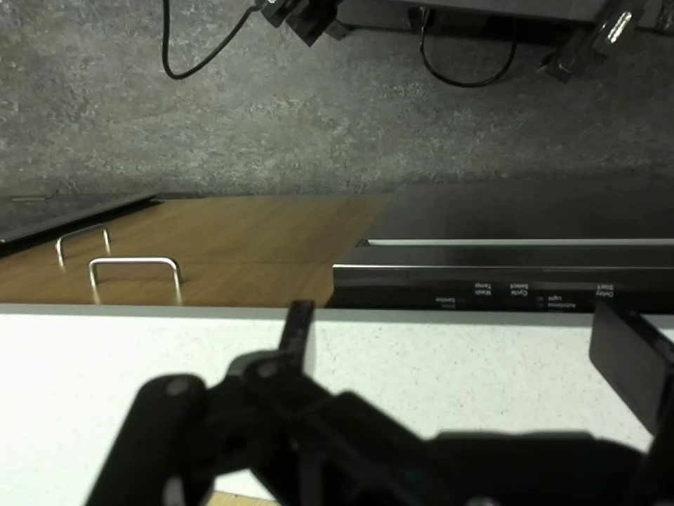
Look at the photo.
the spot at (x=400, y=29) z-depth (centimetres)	116
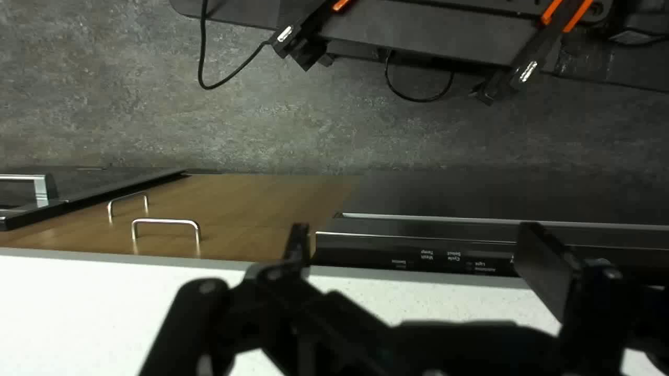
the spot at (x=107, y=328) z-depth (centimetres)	47
